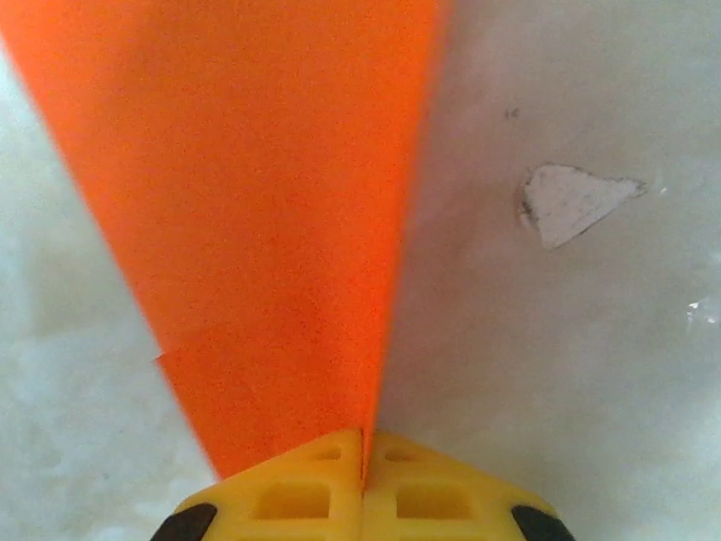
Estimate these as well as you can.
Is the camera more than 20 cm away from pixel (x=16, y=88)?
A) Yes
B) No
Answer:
B)
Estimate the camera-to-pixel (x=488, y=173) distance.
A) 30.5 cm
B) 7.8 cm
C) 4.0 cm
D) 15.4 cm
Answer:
B)
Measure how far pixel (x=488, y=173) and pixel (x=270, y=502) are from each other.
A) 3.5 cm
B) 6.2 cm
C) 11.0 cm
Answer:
B)
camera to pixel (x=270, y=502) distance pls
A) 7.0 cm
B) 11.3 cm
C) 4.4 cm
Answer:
A)
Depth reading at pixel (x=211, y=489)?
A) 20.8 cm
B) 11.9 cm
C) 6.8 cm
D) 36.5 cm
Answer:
C)
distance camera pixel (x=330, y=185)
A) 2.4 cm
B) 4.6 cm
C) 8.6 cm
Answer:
C)
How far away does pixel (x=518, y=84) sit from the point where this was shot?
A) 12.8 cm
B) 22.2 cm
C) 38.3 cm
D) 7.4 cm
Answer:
D)
